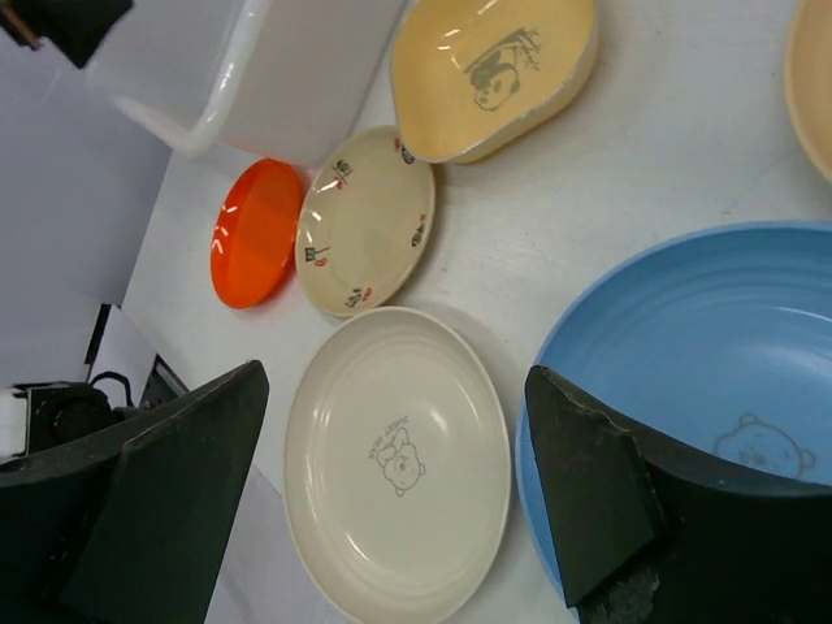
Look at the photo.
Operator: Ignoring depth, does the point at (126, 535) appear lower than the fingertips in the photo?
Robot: Yes.
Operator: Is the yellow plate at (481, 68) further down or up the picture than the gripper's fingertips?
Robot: The yellow plate at (481, 68) is further up in the picture.
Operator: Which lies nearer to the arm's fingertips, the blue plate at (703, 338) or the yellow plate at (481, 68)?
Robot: The closer one is the blue plate.
